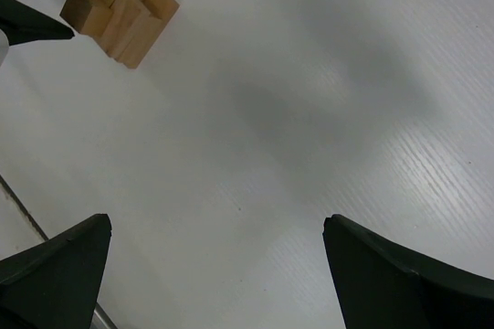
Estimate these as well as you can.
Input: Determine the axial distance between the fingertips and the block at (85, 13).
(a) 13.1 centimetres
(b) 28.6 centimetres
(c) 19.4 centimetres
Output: c
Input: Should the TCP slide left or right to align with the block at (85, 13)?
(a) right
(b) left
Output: b
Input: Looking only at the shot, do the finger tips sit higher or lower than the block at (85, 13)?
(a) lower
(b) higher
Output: a
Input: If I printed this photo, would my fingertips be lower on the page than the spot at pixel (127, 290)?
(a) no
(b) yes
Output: a
